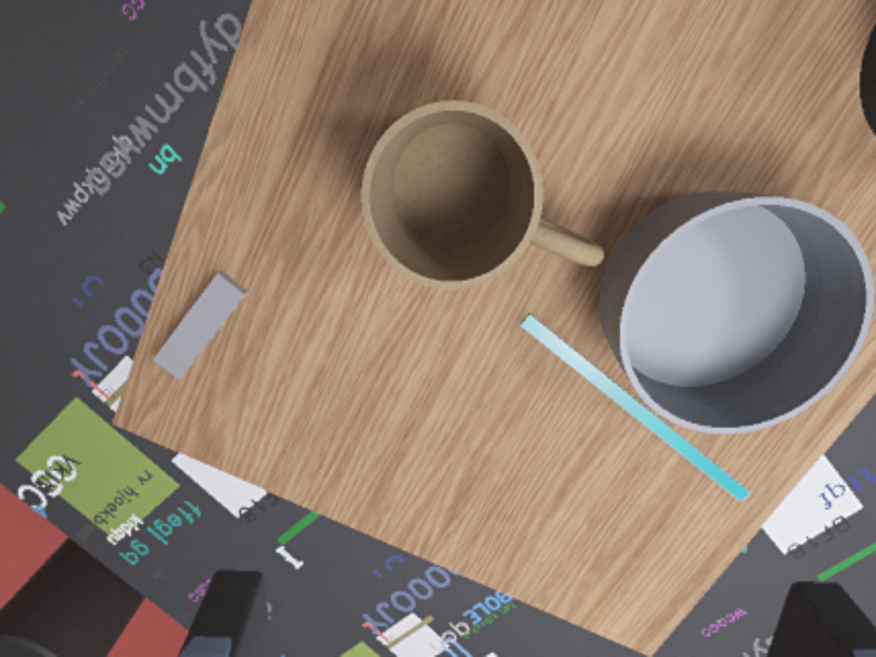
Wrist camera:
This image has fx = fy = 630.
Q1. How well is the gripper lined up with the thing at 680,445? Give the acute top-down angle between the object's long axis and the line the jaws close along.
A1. ~37 degrees

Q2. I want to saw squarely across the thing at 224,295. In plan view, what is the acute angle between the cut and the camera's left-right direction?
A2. ~38 degrees

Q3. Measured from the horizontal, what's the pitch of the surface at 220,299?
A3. ~1 degree

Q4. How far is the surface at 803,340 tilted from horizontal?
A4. ~87 degrees

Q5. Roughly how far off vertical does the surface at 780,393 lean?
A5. ~1 degree

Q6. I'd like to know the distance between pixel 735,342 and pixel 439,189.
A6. ~189 mm

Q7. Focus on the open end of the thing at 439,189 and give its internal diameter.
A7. ~71 mm

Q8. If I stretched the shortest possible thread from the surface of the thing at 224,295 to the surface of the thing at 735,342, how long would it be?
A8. ~201 mm

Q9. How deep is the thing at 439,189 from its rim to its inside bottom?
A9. ~70 mm

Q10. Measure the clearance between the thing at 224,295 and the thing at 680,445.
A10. ~159 mm

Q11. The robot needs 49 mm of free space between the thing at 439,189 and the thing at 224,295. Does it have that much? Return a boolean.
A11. true

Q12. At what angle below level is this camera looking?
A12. ~73 degrees

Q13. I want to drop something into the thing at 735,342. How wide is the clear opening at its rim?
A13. ~111 mm

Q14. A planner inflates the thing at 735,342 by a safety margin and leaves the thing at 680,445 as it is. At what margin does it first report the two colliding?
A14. ~11 mm

